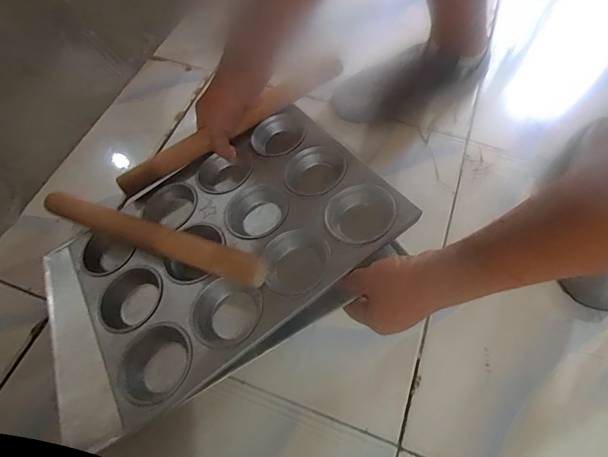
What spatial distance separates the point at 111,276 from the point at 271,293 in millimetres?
190

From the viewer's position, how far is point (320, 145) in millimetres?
435

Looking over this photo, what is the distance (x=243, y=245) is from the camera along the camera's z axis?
0.382 meters

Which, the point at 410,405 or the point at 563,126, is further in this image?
the point at 563,126

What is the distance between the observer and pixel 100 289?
40.4 cm

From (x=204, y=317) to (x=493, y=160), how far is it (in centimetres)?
43.3

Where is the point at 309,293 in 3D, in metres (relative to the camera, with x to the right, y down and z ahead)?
(0.005, 0.059, 0.342)

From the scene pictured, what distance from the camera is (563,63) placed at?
0.961 m

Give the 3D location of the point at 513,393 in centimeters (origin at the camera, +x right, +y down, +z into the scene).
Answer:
(21.7, 17.0, 38.9)

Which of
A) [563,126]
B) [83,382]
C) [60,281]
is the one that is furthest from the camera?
[563,126]

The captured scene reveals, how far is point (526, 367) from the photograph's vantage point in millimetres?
398

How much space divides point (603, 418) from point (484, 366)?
0.387 feet

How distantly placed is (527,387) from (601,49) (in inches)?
38.10

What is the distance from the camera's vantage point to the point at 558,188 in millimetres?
216

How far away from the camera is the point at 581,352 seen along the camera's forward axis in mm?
408

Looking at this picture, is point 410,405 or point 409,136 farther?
point 409,136

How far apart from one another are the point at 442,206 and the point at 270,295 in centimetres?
27.4

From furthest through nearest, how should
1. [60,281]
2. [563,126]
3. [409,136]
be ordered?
[563,126]
[409,136]
[60,281]

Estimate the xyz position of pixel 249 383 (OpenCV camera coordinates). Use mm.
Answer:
(-57, 162, 395)

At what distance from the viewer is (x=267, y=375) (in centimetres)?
39.8

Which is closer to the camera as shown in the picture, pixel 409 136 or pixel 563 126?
pixel 409 136

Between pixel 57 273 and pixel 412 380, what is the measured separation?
1.383ft

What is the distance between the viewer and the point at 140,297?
410mm
